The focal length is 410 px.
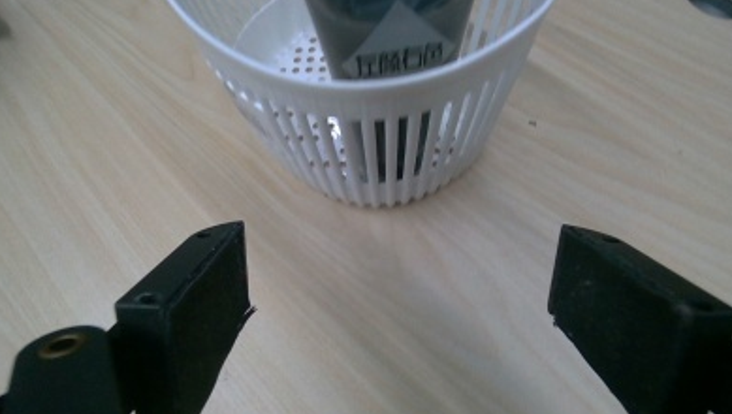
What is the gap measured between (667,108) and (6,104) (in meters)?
0.406

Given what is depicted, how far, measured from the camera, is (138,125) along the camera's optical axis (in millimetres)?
248

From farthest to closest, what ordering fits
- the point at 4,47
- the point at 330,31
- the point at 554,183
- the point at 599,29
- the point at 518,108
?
the point at 4,47
the point at 599,29
the point at 518,108
the point at 554,183
the point at 330,31

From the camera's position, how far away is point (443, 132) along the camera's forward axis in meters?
0.163

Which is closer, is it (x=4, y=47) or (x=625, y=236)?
(x=625, y=236)

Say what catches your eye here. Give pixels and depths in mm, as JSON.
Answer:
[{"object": "basket", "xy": [375, 130], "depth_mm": 149}, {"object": "packet", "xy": [388, 25], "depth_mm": 125}]

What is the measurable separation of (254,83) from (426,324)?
0.128m

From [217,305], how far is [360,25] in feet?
0.302

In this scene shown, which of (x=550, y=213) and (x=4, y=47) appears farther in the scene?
(x=4, y=47)

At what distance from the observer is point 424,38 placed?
13.2cm

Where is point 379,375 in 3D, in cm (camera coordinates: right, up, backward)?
(0.6, -7.6, -18.2)

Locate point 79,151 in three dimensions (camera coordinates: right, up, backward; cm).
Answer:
(-17.3, 3.4, -24.3)

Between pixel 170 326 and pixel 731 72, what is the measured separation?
0.315 meters

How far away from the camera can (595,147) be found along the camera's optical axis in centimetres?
22.4

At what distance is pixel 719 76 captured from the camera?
241mm

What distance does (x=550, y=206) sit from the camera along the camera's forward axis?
0.693 ft

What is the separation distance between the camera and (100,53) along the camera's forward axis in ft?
0.906

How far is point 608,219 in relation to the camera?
0.207m
